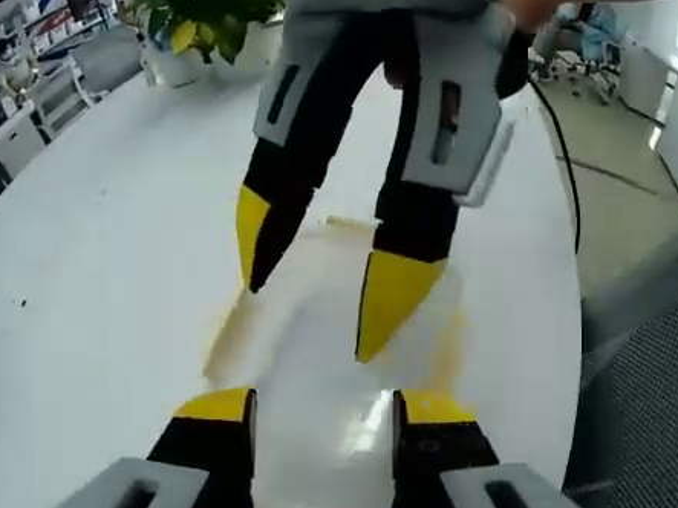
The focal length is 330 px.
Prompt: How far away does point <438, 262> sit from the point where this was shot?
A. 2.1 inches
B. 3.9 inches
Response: B

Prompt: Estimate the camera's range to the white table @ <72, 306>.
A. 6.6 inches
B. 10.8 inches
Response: B

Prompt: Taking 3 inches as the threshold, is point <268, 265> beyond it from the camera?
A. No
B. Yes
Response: B

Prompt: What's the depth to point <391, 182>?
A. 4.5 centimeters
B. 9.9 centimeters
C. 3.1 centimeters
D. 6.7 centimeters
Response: B

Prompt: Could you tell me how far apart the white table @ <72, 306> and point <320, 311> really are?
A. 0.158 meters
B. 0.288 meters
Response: B

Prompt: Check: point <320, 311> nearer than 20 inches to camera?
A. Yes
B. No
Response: A

